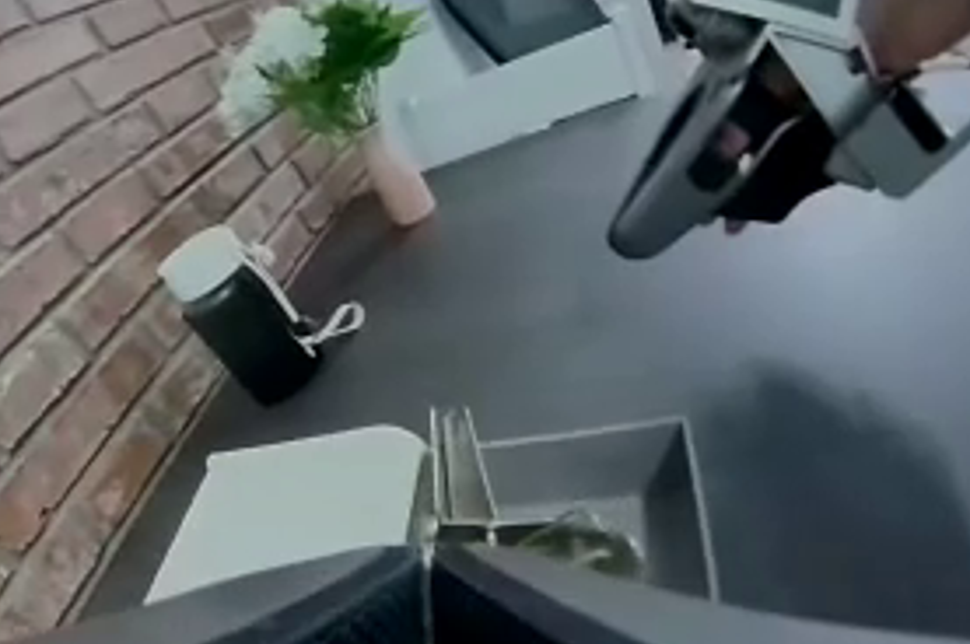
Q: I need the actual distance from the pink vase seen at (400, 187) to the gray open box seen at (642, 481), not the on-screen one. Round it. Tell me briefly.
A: Roughly 46 cm.
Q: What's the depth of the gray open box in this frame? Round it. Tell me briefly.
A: Maybe 24 cm.
